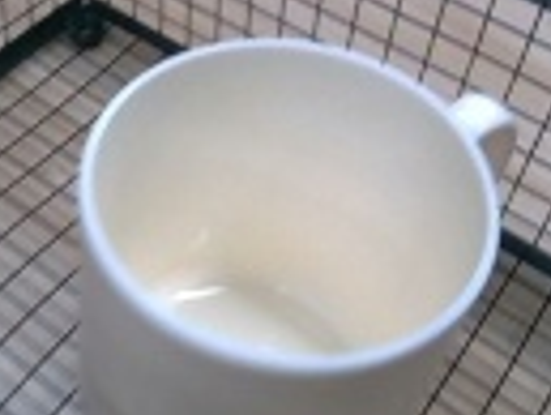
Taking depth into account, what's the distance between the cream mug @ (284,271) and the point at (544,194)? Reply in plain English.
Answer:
distance from the cream mug @ (284,271) to the point at (544,194) is roughly 4.1 in
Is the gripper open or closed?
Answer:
Can't tell; no gripper is visible.
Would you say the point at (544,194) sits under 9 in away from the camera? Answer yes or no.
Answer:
No.
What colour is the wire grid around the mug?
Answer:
The wire grid is black.
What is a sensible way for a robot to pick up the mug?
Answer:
Grip it by the handle or the rim and keep it upright while lifting.
